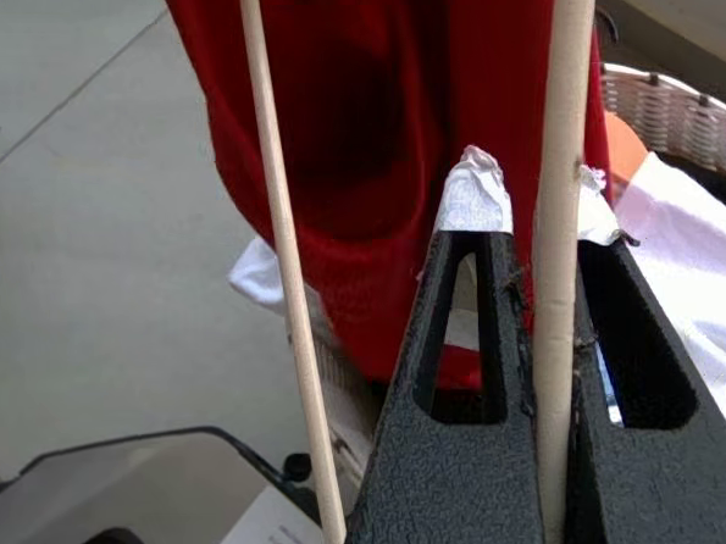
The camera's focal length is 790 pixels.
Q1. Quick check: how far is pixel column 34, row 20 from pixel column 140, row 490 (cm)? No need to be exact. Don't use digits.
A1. eighty-three centimetres

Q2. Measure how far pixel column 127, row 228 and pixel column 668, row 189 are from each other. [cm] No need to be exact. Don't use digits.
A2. seventy-two centimetres

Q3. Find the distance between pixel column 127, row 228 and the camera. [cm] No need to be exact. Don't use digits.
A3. one hundred three centimetres

